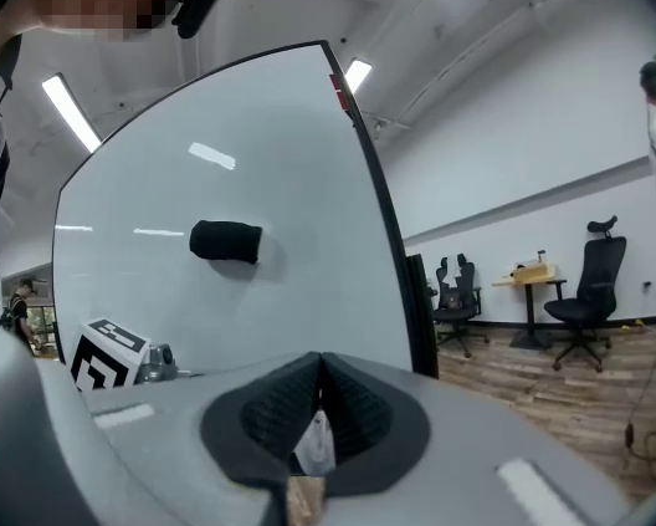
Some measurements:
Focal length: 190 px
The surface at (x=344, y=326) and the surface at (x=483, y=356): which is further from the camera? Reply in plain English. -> Comparing the surface at (x=483, y=356) and the surface at (x=344, y=326), the more distant object is the surface at (x=483, y=356).
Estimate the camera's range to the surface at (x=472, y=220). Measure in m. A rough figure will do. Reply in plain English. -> The range from the camera to the surface at (x=472, y=220) is 2.0 m.
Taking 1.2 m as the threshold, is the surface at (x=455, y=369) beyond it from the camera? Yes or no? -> Yes.
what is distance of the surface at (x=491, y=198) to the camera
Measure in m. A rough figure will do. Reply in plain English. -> Along the camera's viewing axis, the surface at (x=491, y=198) is 1.7 m out.
